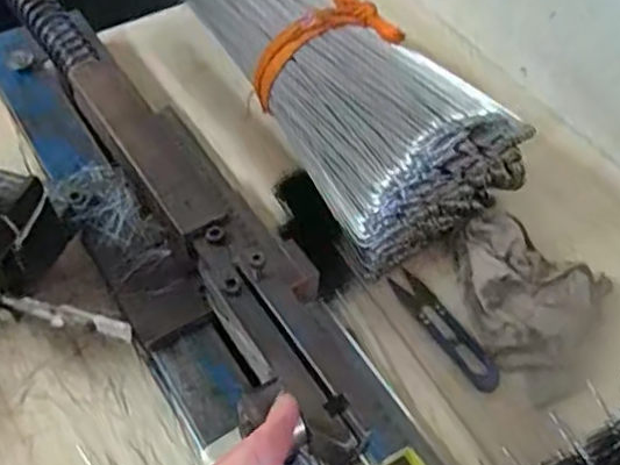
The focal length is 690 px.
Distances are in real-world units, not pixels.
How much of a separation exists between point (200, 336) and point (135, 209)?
0.119m

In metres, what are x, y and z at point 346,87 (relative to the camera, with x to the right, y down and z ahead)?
(0.029, -0.115, 0.542)

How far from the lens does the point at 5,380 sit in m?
0.507

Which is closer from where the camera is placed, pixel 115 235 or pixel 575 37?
pixel 115 235

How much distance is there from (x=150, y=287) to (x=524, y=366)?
0.910 feet

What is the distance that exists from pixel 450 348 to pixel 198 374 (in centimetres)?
18.7

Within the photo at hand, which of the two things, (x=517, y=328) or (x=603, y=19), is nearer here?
(x=517, y=328)

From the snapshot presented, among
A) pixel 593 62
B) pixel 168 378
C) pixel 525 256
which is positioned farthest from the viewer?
pixel 593 62

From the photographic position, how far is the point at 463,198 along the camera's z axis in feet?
1.779

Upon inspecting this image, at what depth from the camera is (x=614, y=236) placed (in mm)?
577

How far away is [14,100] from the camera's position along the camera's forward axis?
2.060 feet

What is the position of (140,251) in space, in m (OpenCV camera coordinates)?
(-0.122, 0.014, 0.504)

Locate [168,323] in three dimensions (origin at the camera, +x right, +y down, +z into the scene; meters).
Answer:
(-0.095, 0.062, 0.471)

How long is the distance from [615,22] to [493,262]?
0.225 m

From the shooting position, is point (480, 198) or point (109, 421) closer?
point (109, 421)

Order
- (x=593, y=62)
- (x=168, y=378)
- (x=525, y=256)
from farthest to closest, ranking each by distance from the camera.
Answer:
(x=593, y=62), (x=525, y=256), (x=168, y=378)

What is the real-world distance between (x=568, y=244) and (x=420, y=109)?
0.195 metres

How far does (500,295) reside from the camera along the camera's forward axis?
1.704 feet

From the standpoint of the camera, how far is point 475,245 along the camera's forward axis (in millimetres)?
525

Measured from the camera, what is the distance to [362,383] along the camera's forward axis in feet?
1.605

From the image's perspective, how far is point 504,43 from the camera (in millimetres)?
696

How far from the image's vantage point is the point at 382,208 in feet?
1.627

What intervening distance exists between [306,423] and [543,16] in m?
0.476
